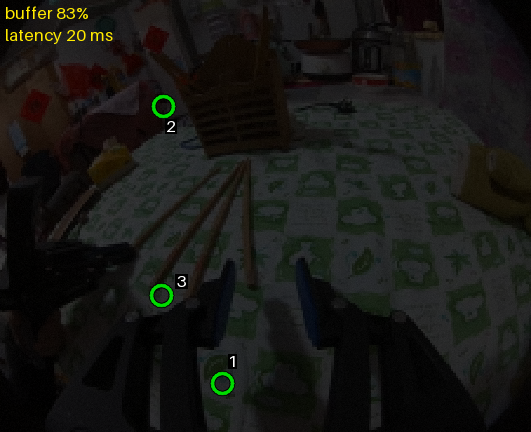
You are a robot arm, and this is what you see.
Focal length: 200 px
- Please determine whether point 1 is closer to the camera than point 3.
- Yes.
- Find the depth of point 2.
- About 229.3 cm.
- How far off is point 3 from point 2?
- About 294.0 cm.
